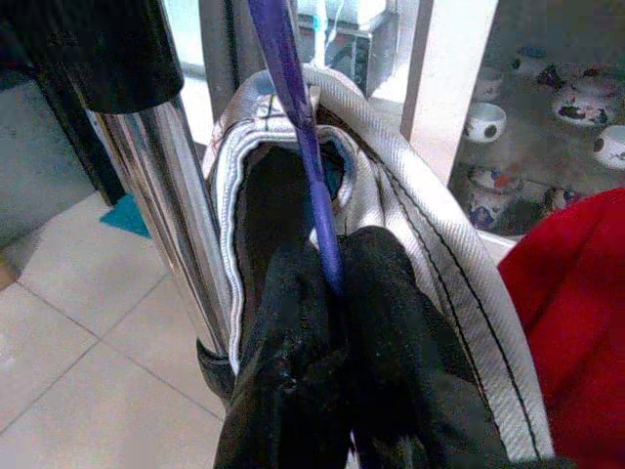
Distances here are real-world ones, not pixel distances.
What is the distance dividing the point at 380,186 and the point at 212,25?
852 mm

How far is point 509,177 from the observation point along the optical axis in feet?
1.905

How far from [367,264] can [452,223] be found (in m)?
0.034

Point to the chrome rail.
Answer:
(167, 187)

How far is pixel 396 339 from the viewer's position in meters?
0.059

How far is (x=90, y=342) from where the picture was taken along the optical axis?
99.5cm

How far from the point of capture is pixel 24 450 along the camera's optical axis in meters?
0.831

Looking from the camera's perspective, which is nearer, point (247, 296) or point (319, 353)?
point (319, 353)

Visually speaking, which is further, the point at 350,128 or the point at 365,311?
the point at 350,128

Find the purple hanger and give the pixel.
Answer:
[312, 156]

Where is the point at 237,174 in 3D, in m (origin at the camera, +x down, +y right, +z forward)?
(-0.015, -0.021, 0.105)

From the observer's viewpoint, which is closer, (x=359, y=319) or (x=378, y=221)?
(x=359, y=319)

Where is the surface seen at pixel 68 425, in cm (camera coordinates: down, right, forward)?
(43.2, -54.8, 86.1)

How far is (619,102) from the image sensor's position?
49.9 centimetres

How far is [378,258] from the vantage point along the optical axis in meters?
0.074

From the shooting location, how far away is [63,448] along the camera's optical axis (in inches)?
32.66

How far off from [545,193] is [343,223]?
0.604m

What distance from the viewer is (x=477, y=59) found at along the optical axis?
40.9 cm

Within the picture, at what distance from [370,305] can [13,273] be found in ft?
4.604
